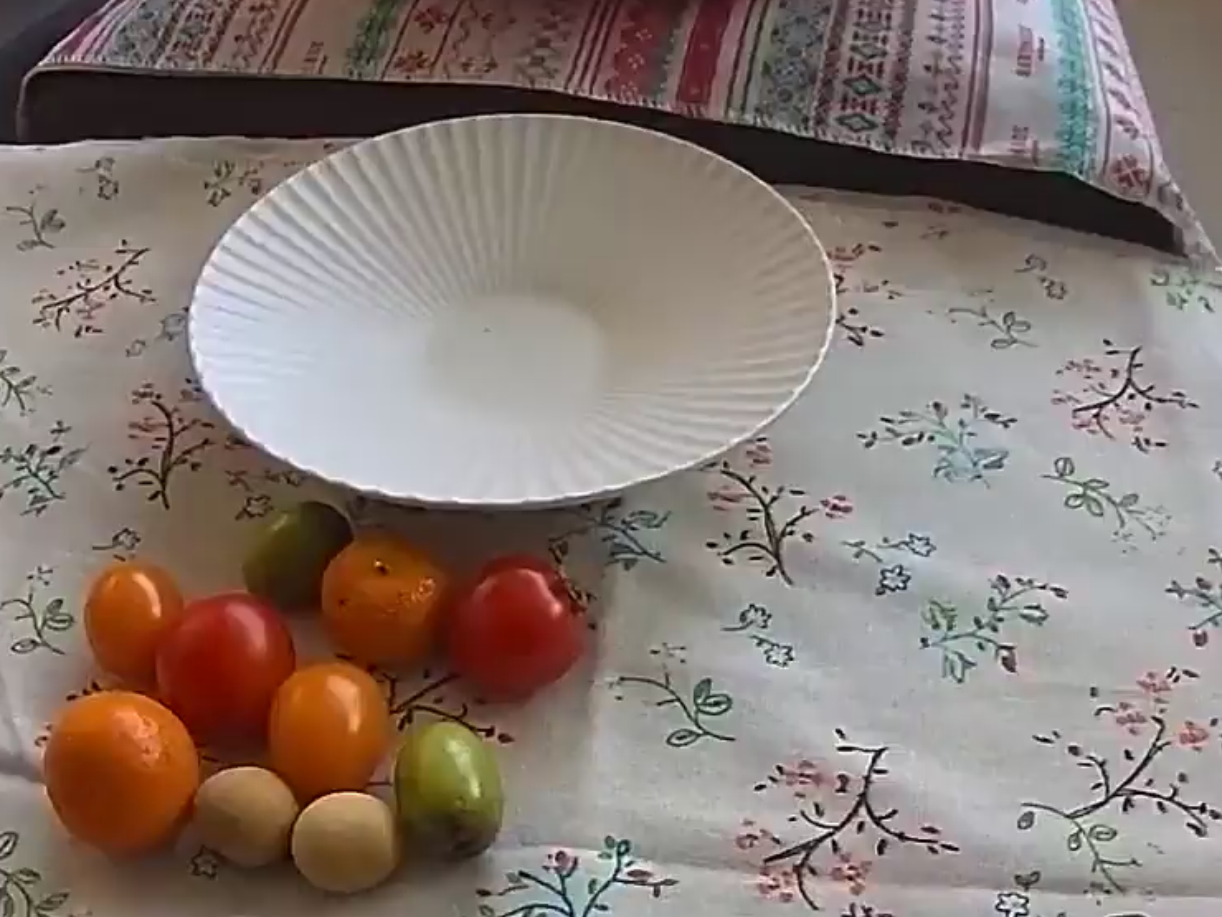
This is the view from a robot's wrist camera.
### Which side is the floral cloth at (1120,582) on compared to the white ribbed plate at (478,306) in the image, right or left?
right

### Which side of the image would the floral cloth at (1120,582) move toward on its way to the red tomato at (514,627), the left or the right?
left

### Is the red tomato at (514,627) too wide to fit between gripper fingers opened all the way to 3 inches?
nope

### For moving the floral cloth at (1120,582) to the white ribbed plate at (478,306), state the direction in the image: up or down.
up

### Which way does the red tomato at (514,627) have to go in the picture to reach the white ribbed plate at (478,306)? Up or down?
up

